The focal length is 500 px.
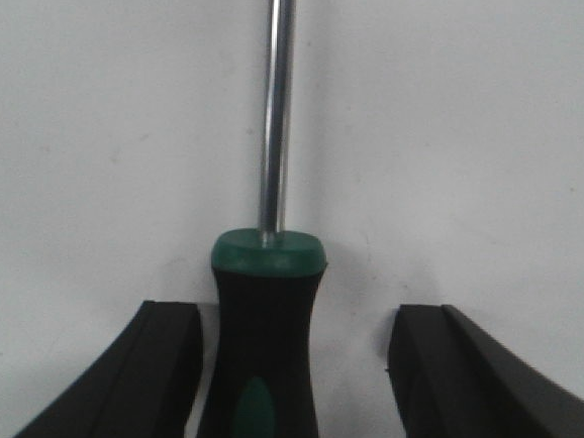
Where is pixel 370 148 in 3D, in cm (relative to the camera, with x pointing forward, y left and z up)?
(11.5, -1.8, 1.6)

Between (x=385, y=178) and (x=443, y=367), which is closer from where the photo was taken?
(x=443, y=367)

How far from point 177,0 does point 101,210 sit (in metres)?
0.051

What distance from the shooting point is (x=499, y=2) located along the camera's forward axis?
0.353 feet

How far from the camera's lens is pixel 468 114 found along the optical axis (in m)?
0.113

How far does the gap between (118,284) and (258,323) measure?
0.132ft

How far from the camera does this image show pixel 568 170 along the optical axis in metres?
0.115

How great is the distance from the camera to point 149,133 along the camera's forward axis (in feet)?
0.381

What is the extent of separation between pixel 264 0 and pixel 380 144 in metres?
0.041

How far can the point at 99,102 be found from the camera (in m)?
0.115

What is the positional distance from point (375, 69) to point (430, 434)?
0.246 feet

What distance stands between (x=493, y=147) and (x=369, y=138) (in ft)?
0.094

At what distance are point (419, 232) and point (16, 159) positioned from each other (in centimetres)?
9.6

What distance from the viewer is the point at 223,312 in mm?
110

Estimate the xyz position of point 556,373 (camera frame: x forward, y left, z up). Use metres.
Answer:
(0.125, -0.066, -0.039)

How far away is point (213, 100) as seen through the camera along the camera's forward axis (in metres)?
0.114

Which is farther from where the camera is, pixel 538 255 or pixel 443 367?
pixel 538 255

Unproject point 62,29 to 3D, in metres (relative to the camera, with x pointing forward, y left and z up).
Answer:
(0.112, 0.051, 0.042)

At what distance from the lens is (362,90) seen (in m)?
0.113

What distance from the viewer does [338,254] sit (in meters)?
0.120

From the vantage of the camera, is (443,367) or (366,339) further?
(366,339)
